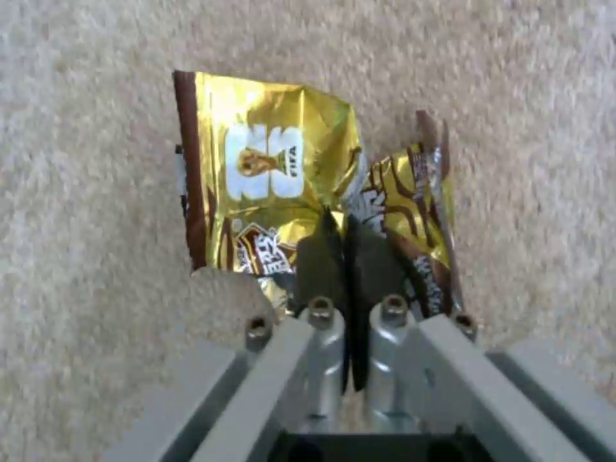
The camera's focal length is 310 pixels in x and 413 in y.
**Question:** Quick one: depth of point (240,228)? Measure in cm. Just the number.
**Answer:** 14

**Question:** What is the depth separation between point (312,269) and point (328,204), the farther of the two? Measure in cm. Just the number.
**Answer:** 3

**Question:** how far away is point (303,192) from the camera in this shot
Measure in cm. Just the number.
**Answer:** 14

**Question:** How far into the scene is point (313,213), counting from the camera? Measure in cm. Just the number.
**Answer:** 14

